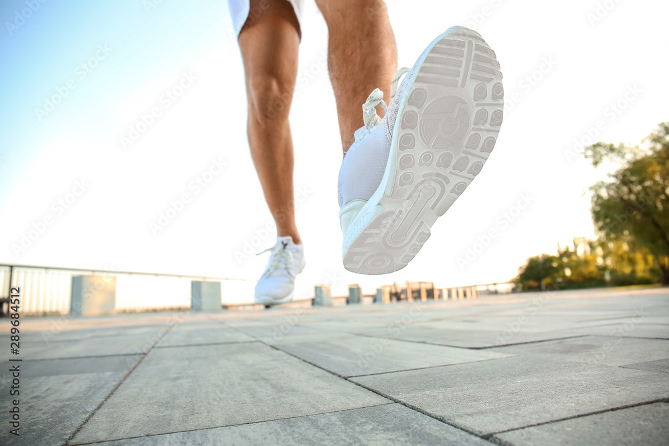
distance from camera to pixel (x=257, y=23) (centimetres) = 78
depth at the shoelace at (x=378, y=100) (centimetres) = 53
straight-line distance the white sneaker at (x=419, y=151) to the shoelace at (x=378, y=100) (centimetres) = 9
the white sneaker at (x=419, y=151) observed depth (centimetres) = 48
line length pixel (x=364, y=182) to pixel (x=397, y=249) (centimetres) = 9
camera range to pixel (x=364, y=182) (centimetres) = 54
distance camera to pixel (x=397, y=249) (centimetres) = 54
